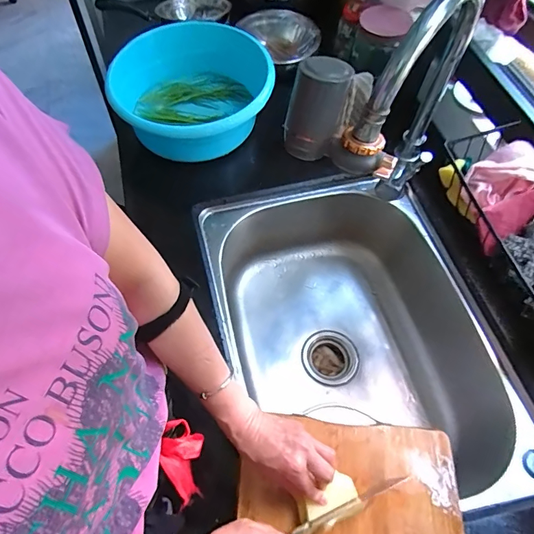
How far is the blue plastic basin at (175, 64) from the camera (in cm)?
81.9
